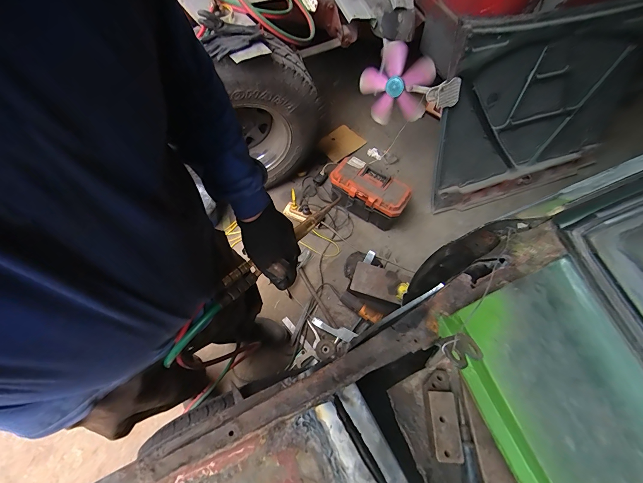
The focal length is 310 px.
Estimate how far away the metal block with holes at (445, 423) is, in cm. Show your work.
Edges: (440, 391), (450, 463)
True size ≈ 9.9 cm
Apparent size = sqrt((450 - 440)^2 + (463 - 391)^2) = 73 px
Depth = focal length * true size / apparent size = 310 * 9.9 / 73 = 42.0 cm
